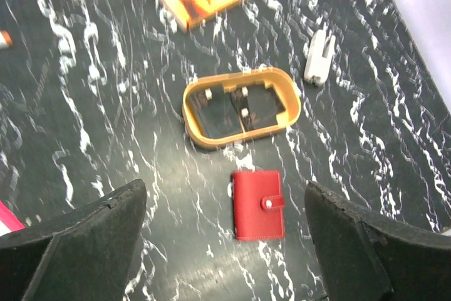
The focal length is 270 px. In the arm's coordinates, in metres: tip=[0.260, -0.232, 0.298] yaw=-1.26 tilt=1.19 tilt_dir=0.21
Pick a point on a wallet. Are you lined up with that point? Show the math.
Wallet: pixel (257, 194)
Spot straight below the gripper: (181, 217)
Error right in the picture ≈ 0.110 m
Error up in the picture ≈ 0.035 m
Picture right, in the arm's axes = (cos(yaw), sin(yaw)) = (cos(-1.26), sin(-1.26)) = (0.306, -0.952)
Picture up, in the arm's axes = (-sin(yaw), cos(yaw)) = (0.952, 0.306)
Move = error right × picture right + error up × picture up = 0.110 × (0.306, -0.952) + 0.035 × (0.952, 0.306) = (0.067, -0.094) m
Target = tip + move = (0.260, -0.232) + (0.067, -0.094) = (0.327, -0.326) m
Length of the move = √(0.067² + (-0.094)²) = 0.115 m
Lined up (within 0.02 m)? 0.115 ≥ 0.02, so no
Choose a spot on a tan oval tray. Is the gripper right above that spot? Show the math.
Tan oval tray: pixel (270, 76)
Spot straight below the gripper: (181, 217)
Error right in the picture ≈ 0.137 m
Error up in the picture ≈ 0.239 m
Picture right, in the arm's axes = (cos(yaw), sin(yaw)) = (cos(-1.26), sin(-1.26)) = (0.306, -0.952)
Picture up, in the arm's axes = (-sin(yaw), cos(yaw)) = (0.952, 0.306)
Move = error right × picture right + error up × picture up = 0.137 × (0.306, -0.952) + 0.239 × (0.952, 0.306) = (0.269, -0.057) m
Target = tip + move = (0.260, -0.232) + (0.269, -0.057) = (0.529, -0.289) m
Length of the move = √(0.269² + (-0.057)²) = 0.275 m
Lined up (within 0.02 m)? 0.275 ≥ 0.02, so no
